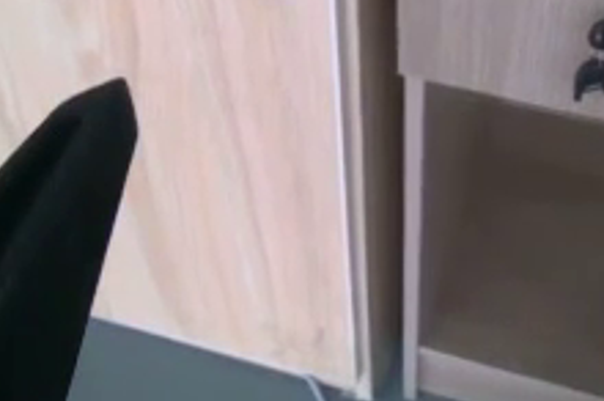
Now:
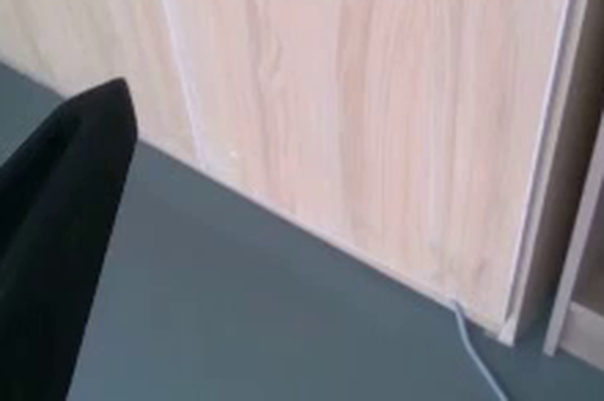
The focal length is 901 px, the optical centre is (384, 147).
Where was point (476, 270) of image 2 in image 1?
[315, 340]
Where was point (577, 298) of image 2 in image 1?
[425, 343]
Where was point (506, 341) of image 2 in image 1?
[364, 398]
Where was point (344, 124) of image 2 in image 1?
[140, 224]
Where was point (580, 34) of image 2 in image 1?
[360, 100]
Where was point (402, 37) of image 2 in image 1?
[176, 129]
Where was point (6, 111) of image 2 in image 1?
out of view
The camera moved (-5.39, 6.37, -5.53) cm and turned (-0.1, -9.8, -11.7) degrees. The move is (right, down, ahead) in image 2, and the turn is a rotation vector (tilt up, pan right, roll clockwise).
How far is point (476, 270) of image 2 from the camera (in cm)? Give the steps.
Match in image 1: (315, 340)
Lens distortion: small
Without the rotation = (315, 340) rotated by (0.1, 9.8, 11.7) degrees = (431, 336)
Disparity in y = 336 - 270 = 66 px
Pixels from centre = 336 - 147 = 189 px
Depth = (focal length × move down - pixels from centre × move ahead) / disparity = (901 × 6.37 - 189 × (-5.53)) / 66 = (5739.37 - (-1045.17)) / 66 = 6784.54 / 66 = 102.8 cm
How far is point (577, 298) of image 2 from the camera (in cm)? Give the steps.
Match in image 1: (425, 343)
Lens distortion: small
Without the rotation = (425, 343) rotated by (0.1, 9.8, 11.7) degrees = (539, 365)
Disparity in y = 365 - 298 = 67 px
Pixels from centre = 365 - 147 = 218 px
Depth = (focal length × move down - pixels from centre × move ahead) / disparity = (901 × 6.37 - 218 × (-5.53)) / 67 = (5739.37 - (-1205.54)) / 67 = 6944.91 / 67 = 103.7 cm
